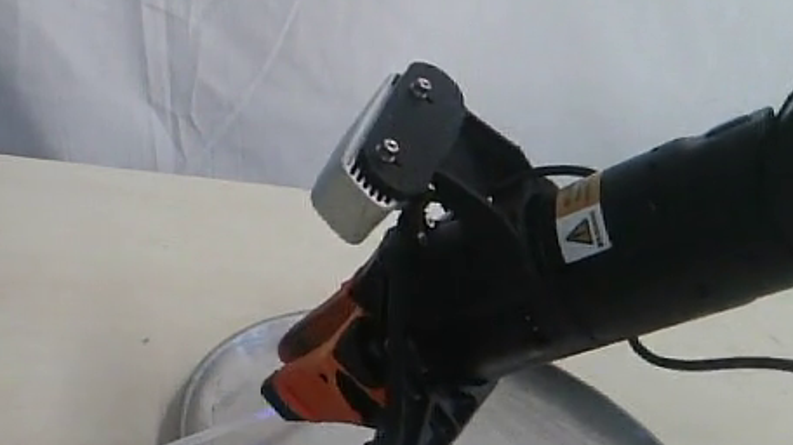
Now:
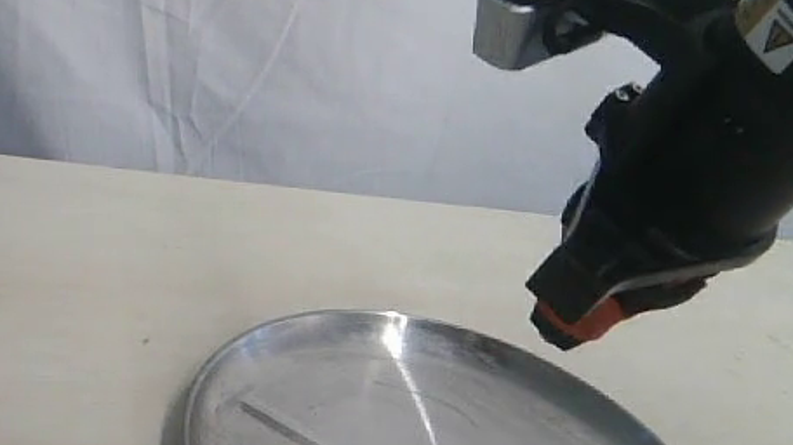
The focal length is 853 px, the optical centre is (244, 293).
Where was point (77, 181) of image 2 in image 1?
[76, 181]
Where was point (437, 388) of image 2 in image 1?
hidden
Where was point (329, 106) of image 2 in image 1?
[328, 104]
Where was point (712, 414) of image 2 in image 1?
[708, 411]
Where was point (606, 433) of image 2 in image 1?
[602, 430]
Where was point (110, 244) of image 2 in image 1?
[109, 243]
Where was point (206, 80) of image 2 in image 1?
[204, 79]
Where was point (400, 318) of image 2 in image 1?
hidden
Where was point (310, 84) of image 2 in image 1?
[309, 82]
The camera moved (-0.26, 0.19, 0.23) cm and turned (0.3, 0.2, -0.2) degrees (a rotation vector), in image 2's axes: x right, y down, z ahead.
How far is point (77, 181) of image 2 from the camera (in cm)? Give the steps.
Same point in image 1: (76, 181)
Lens distortion: small
With the camera's turn undone = (76, 181) rotated by (-0.3, -0.2, 0.2) degrees = (73, 185)
Shift in x = 73 - 77 = -4 px, too small to triangulate
Depth ~ 64.9 cm
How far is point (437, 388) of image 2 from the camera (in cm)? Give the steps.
Same point in image 1: hidden, so can't triangulate
Depth ~ 48.4 cm
